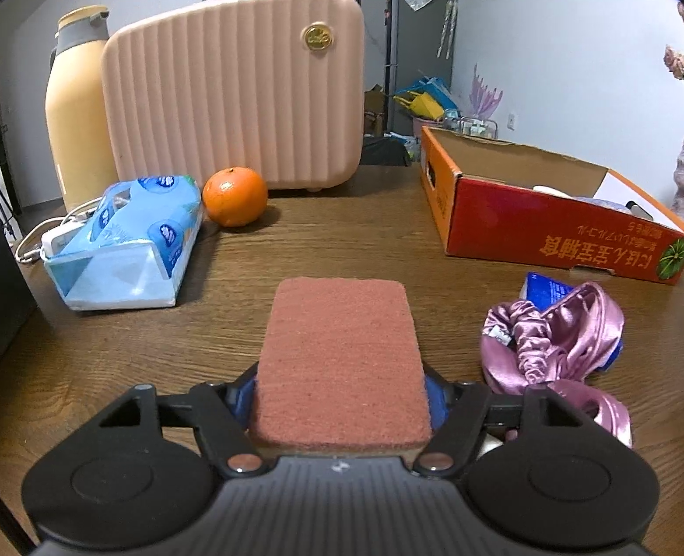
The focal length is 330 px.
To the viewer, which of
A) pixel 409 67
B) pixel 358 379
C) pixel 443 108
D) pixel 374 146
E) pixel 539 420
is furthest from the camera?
pixel 409 67

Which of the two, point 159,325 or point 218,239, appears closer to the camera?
point 159,325

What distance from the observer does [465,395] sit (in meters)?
0.089

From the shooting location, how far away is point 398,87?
2462 mm

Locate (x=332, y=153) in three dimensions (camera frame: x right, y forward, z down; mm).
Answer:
(-10, 329, -132)

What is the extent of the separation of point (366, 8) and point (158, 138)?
4.729 m

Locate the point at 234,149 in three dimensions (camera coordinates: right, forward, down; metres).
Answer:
(-0.115, 0.320, -0.139)

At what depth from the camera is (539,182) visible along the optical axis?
0.417 meters

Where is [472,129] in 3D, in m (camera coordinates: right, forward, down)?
(0.748, 1.643, -0.857)

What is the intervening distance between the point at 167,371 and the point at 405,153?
1065 millimetres

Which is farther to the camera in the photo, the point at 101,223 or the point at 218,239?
the point at 218,239

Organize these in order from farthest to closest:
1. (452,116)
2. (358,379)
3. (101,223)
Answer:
(452,116) → (101,223) → (358,379)

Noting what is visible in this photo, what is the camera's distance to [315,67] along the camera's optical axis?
27.3cm

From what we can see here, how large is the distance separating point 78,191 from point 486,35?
2371 mm

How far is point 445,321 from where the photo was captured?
20.3 cm

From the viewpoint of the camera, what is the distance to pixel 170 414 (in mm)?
82

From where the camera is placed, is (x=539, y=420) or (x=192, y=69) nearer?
(x=539, y=420)

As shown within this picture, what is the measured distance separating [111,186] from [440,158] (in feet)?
1.034

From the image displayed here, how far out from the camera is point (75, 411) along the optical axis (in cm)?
13.2

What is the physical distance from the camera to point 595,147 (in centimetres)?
87.7

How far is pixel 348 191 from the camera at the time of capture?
1.244 feet

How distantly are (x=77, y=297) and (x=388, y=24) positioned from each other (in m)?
3.074

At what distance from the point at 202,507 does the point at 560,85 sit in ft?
5.360
